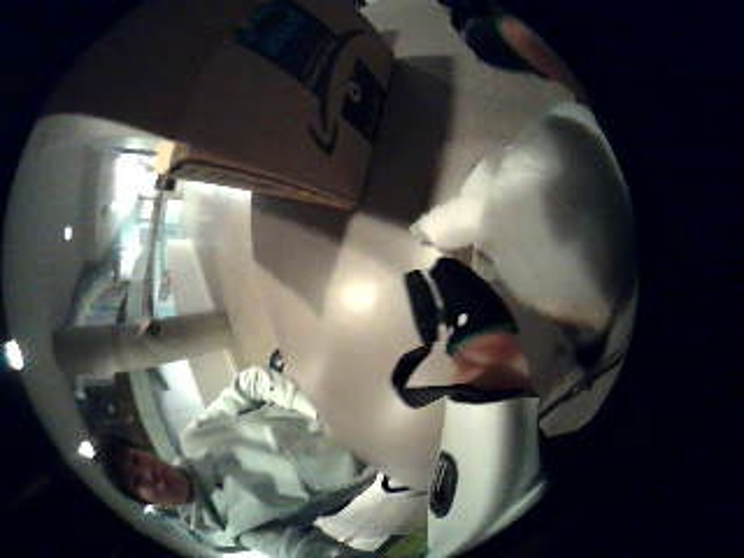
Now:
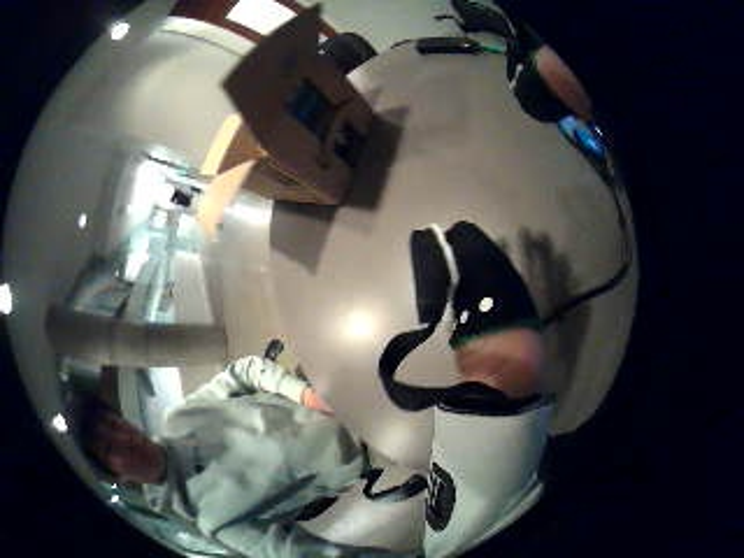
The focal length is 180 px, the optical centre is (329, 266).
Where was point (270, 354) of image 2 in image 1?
[276, 363]
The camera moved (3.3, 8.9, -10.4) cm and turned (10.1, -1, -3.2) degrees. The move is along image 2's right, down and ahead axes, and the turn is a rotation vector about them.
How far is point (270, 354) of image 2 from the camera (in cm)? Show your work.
In image 1: (276, 363)
Lens distortion: too large to triangulate
Depth: about 54.7 cm
